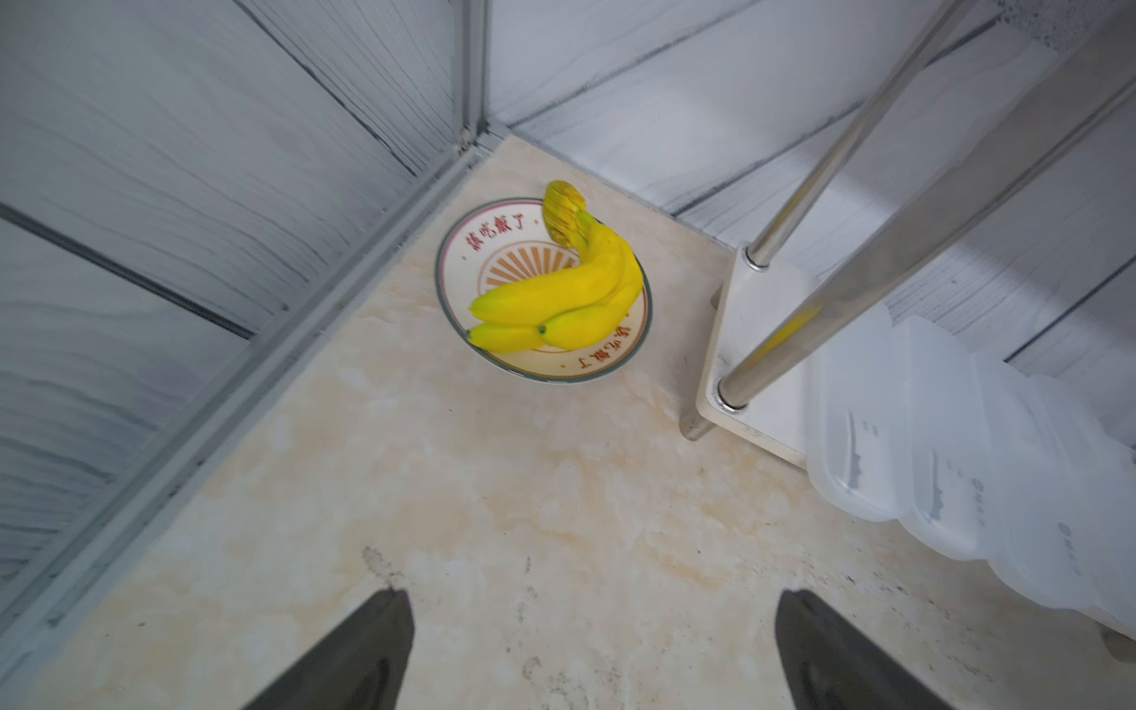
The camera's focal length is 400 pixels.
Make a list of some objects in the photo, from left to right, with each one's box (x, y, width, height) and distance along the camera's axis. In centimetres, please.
white patterned plate: [435, 198, 216, 185], 37.8 cm
yellow banana bunch: [469, 181, 174, 172], 30.6 cm
translucent plastic container: [807, 304, 102, 218], 28.8 cm
translucent plastic container: [892, 318, 103, 242], 33.3 cm
translucent plastic container: [974, 356, 124, 253], 33.0 cm

